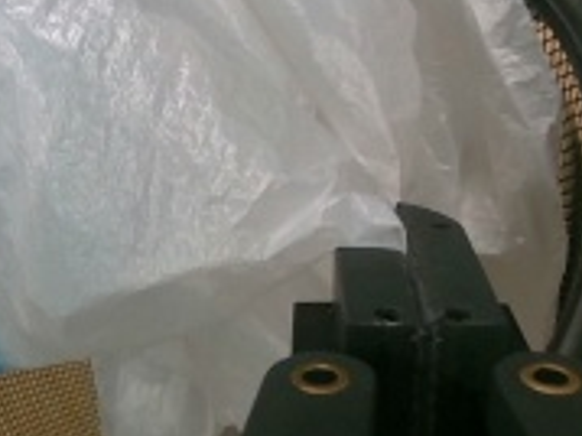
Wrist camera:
**Could you tell me how far apart the spot at (203,99) and the spot at (538,392) really are? Roughly is fine. Write numbers in words.**
Seven centimetres

**Could you tell me how far apart the spot at (388,346) and the spot at (203,239) really are? Roughly is fine. Write numbers in words.**
Four centimetres

**Could you tell me how far apart the spot at (443,421) and the spot at (95,157) really are? Roughly is fine. Write numbers in words.**
Seven centimetres

**between the spot at (203,239) and the spot at (388,346) which is further from camera**
The spot at (203,239)

**Range to the spot at (538,392)? Roughly is fine. Write numbers in words.**
Seven centimetres

**The spot at (203,99) is how far from the camera? Roughly is fine. Write numbers in words.**
Twelve centimetres

**From where this photo was taken, how far away is the spot at (95,157)? Roughly is fine. Write numbers in words.**
Twelve centimetres

**distance camera the spot at (443,421)
Roughly is fine. Write numbers in words.**
Eight centimetres

